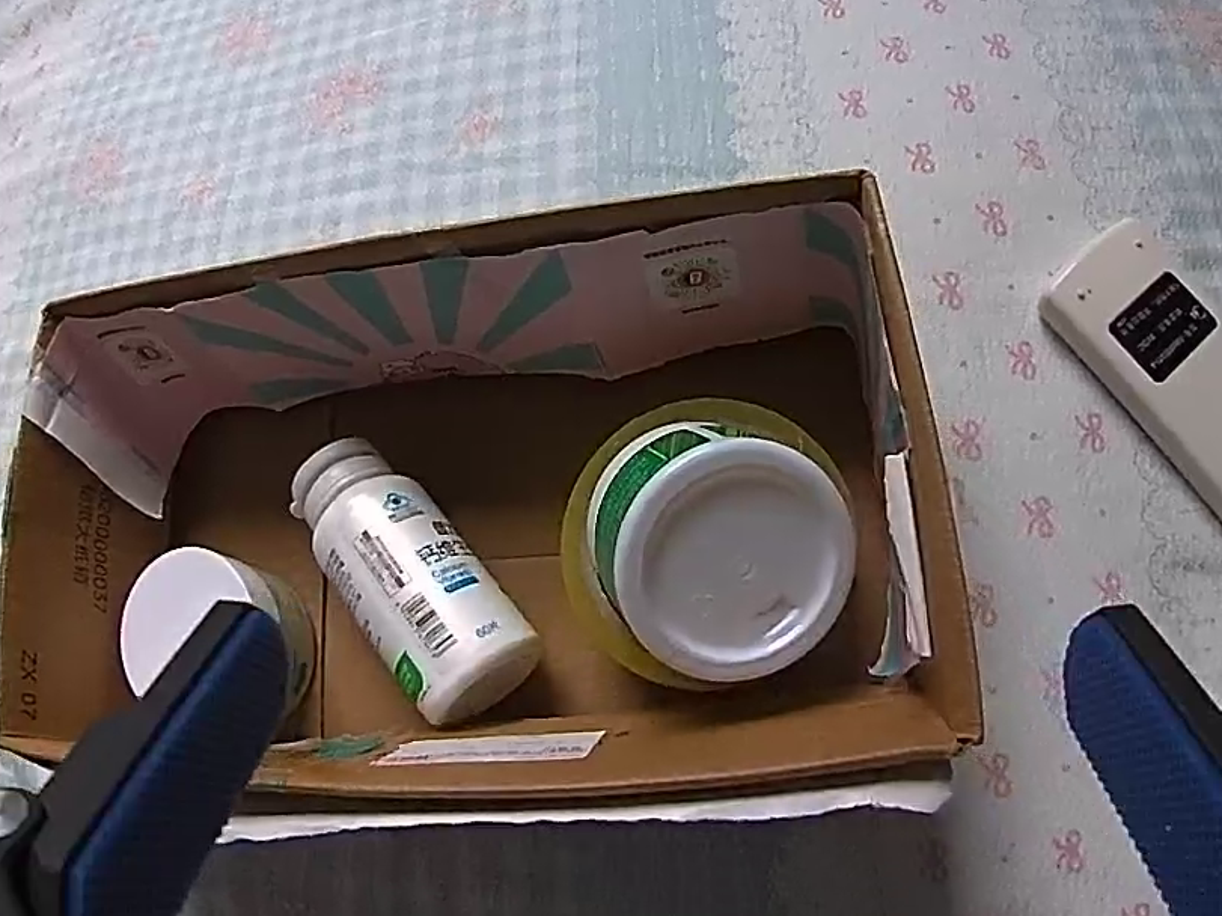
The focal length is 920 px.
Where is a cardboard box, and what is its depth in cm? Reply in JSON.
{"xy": [487, 351], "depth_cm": 33.2}
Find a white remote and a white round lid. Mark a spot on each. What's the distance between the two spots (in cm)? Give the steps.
White remote: pixel (1182, 372), depth ≈ 30.1 cm
White round lid: pixel (739, 543), depth ≈ 24.3 cm
Offset across the image ≈ 17.4 cm
Depth offset = 30.1 − 24.3 = 5.8 cm
Distance = √(offset across the image² + depth offset²) = √(17.4² + 5.8²) = 18.3 cm
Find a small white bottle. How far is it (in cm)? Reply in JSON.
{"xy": [437, 616], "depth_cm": 27.8}
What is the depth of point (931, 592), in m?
0.215
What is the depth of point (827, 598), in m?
0.246
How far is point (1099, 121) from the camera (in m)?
0.363
